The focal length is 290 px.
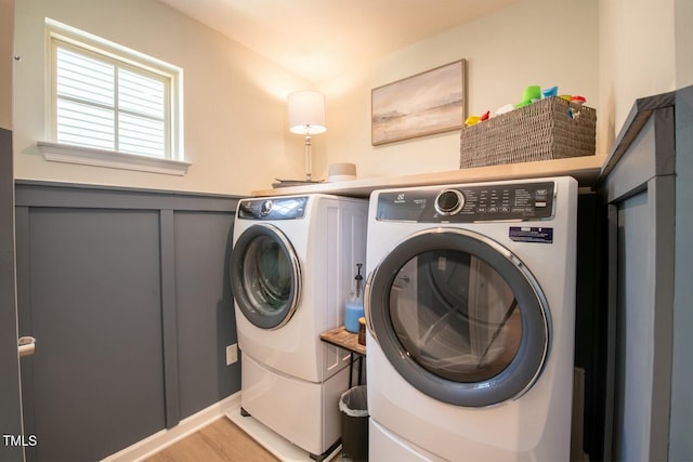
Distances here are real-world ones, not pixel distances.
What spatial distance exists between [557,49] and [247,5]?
156 centimetres

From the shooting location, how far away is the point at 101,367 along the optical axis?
1.29 meters

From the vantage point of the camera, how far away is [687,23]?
345mm

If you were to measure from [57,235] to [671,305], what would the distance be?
1.79 metres

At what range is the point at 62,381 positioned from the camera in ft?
3.92

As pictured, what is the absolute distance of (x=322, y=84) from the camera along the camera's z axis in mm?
2271

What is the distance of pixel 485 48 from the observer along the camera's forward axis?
5.17 ft

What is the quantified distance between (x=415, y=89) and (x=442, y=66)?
0.62ft

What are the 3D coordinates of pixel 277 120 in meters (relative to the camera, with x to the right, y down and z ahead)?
(-0.49, -0.79, 2.05)

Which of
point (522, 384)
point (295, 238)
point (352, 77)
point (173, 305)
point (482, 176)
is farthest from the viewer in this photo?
point (352, 77)

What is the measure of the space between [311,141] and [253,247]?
1.15 metres

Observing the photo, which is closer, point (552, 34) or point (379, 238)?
point (379, 238)

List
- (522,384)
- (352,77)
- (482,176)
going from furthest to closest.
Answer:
(352,77) → (482,176) → (522,384)

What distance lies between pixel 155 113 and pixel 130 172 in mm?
389

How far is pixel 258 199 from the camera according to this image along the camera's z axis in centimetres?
148

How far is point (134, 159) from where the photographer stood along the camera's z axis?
137 cm

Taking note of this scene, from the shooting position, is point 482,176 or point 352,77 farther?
point 352,77

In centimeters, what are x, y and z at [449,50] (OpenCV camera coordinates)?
(61, -106, 168)

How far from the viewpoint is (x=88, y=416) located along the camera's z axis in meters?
1.25

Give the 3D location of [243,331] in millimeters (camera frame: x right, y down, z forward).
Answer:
(-547, 532, 1517)

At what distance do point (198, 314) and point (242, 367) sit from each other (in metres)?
0.41

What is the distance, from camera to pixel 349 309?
4.41 feet

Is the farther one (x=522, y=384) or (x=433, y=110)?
(x=433, y=110)
